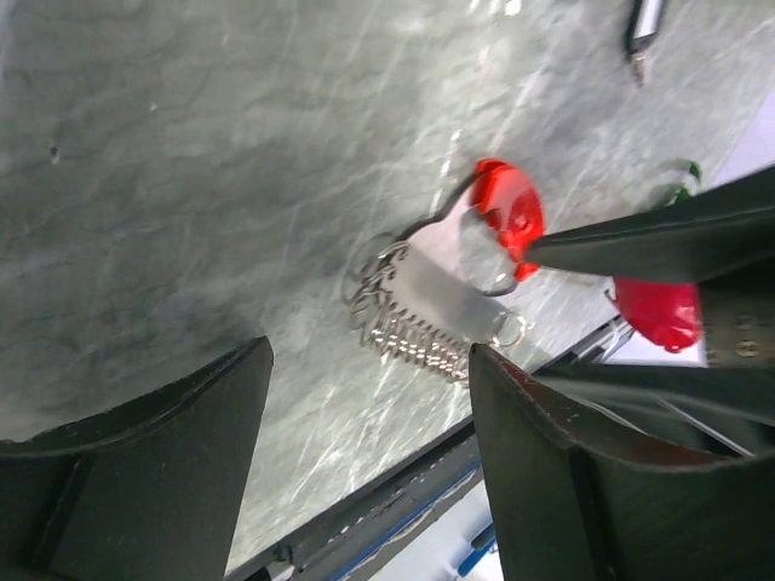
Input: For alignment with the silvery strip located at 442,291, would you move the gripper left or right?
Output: Right
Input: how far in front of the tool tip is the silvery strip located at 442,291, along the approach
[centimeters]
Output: 6.4 centimeters
